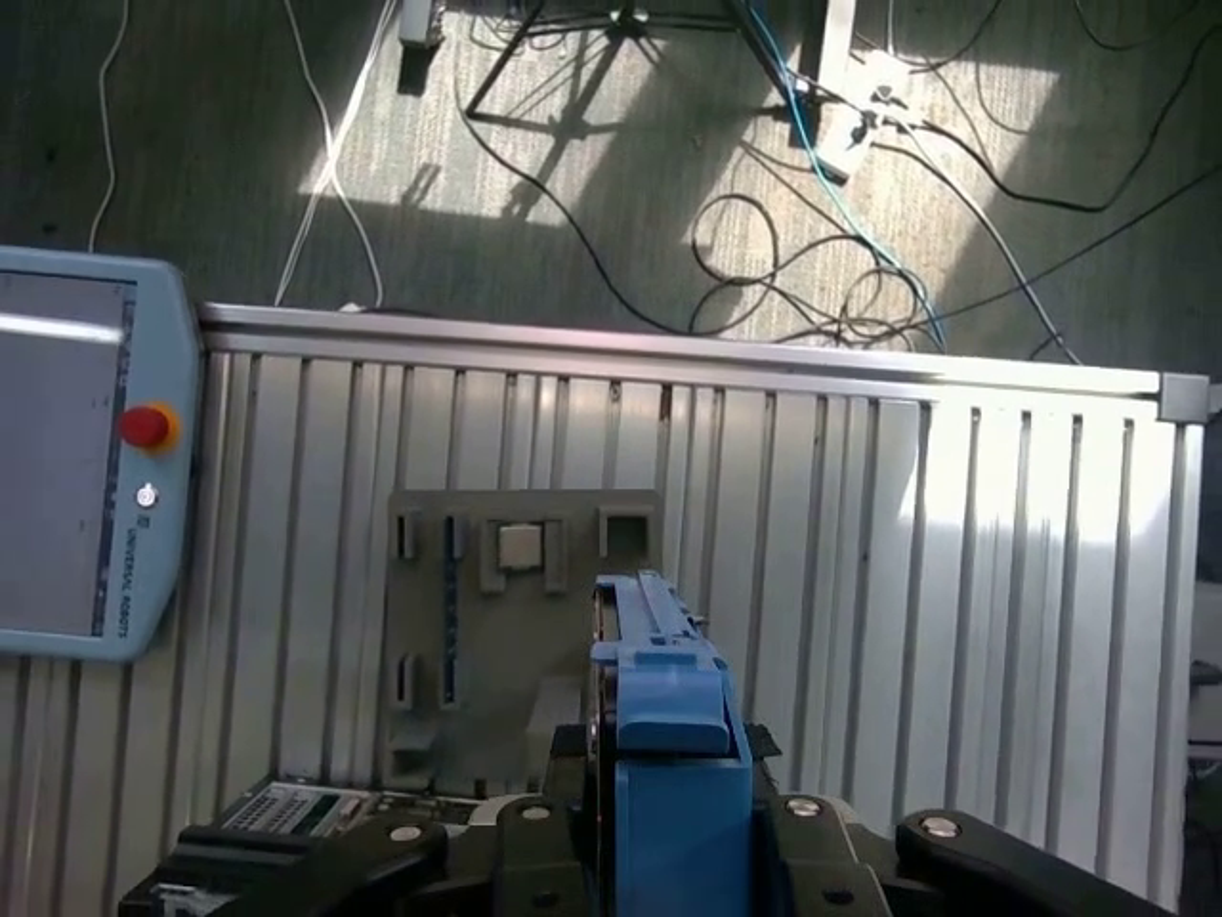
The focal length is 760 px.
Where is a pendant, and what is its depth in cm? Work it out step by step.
Location: (77, 461)
Endpoints: (100, 255), (100, 660)
Span in pixels = 660 - 255 = 405 px
Real span ≈ 29.7 cm
Depth = focal length * real span / span in pixels = 760 * 29.7 / 405 = 55.7 cm
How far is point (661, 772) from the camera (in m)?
0.12
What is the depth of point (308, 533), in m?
0.58
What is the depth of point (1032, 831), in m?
0.58
